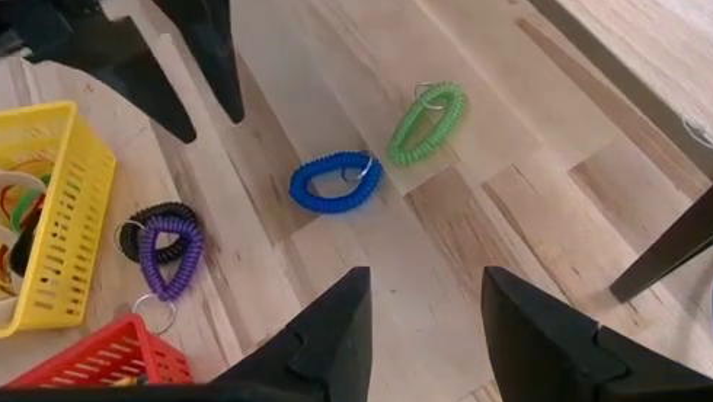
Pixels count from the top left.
point (702,107) z-depth ... 12.5 centimeters
Distance (point (649,328), point (249,178)) ... 26.2 centimeters
viewer distance to point (443,98) ... 31.7 centimeters
point (520,32) depth (from camera) ... 32.2 centimeters
